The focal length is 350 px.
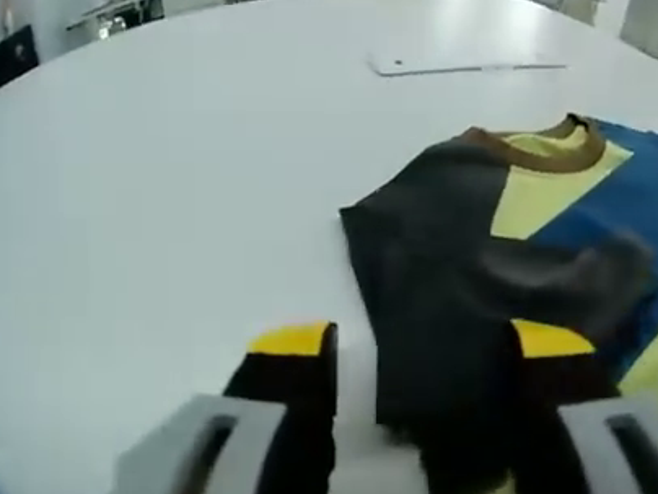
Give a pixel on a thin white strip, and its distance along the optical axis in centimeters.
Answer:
(468, 62), 34.2 centimeters

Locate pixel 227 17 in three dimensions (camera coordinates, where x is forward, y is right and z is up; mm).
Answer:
(591, -248, 458)

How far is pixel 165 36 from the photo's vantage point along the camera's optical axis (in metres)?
0.55

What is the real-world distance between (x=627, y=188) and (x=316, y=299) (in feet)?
0.74

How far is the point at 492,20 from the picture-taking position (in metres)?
0.51

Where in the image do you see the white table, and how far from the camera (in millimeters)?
(124, 189), 232 millimeters

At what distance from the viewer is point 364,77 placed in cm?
32.5

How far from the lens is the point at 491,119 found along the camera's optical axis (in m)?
0.26

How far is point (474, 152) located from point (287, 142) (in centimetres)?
13.7

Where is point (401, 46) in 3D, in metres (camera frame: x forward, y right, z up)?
(0.387, 0.085, 0.259)

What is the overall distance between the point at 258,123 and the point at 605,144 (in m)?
0.30

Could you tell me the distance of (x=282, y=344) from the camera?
10.7 centimetres

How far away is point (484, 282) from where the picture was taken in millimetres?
150

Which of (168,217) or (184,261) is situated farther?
(168,217)

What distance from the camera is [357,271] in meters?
0.17

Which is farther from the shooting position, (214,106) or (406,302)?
(214,106)

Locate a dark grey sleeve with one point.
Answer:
[443, 271]

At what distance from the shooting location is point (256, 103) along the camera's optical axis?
0.30 meters

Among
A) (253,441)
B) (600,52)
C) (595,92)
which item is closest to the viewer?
(253,441)

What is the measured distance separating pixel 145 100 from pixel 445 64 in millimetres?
358
